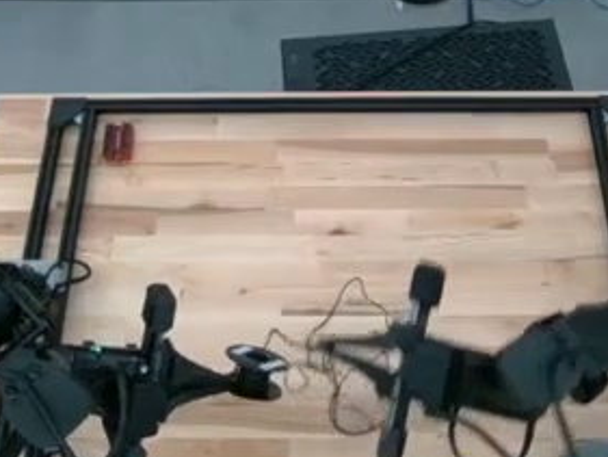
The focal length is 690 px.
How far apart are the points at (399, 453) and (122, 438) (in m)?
0.24
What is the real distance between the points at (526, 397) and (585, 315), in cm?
12.4
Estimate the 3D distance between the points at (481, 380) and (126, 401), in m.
0.31
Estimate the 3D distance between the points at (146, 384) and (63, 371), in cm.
7.2
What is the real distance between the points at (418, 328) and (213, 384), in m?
0.22
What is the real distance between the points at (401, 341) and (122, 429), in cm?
25.4
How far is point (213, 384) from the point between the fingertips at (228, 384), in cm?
2.1
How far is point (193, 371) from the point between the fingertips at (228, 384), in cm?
4.6
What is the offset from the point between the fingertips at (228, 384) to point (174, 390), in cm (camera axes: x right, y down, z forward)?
-4.9, -0.1, -2.9
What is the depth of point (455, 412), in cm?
55.9
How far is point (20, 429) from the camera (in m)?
0.53
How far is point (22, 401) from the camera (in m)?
0.54
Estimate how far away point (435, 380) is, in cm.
55.5
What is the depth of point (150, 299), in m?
0.64
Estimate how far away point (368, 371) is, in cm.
62.3
